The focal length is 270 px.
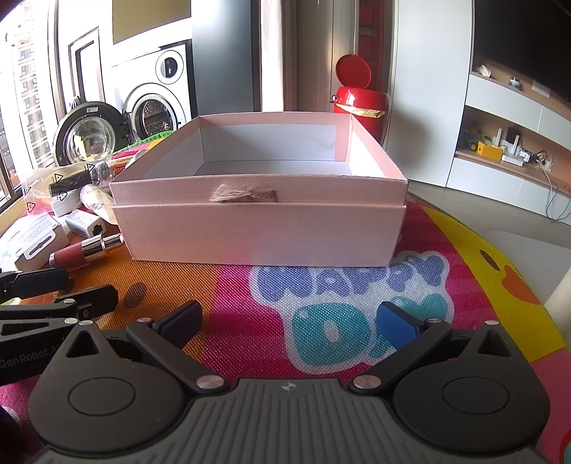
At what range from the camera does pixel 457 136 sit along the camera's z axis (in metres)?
1.261

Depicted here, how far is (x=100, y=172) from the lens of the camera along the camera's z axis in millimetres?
276

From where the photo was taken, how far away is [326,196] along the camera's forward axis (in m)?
0.154

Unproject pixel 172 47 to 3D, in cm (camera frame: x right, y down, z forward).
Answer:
(-58.3, -95.6, 95.9)

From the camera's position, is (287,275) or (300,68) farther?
(300,68)

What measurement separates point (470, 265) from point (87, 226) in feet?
1.136

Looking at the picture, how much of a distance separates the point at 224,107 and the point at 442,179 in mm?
1343

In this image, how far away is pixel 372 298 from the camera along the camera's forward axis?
0.163 m

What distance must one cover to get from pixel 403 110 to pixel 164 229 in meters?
1.539

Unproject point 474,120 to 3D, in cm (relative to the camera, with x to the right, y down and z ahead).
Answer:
(127.2, -82.4, 136.4)

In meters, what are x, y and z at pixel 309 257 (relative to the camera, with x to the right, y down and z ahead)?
(0.013, 0.011, 0.180)

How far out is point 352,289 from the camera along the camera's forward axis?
0.169 meters

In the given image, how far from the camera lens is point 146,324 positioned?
8.5cm

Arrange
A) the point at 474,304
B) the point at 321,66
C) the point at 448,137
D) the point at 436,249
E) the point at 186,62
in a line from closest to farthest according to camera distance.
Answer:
the point at 474,304, the point at 436,249, the point at 186,62, the point at 321,66, the point at 448,137

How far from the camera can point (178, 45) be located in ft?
3.114

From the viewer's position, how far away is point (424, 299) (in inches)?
6.20

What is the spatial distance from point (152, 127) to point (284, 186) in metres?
1.583

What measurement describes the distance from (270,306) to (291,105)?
1.218m

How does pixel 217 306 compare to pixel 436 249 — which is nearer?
pixel 217 306

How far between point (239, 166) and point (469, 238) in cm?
27.7

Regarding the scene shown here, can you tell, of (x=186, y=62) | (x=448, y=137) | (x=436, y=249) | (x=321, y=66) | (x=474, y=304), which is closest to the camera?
(x=474, y=304)

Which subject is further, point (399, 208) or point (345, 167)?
point (345, 167)

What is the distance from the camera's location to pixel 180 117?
3.926ft
